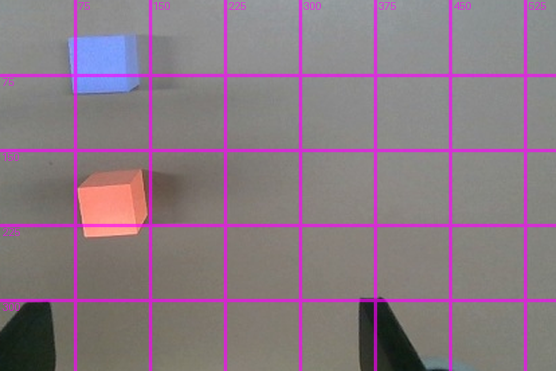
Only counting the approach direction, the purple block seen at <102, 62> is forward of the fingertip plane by 0.407 m.
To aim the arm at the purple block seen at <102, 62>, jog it 0.134 m left and 0.074 m up.
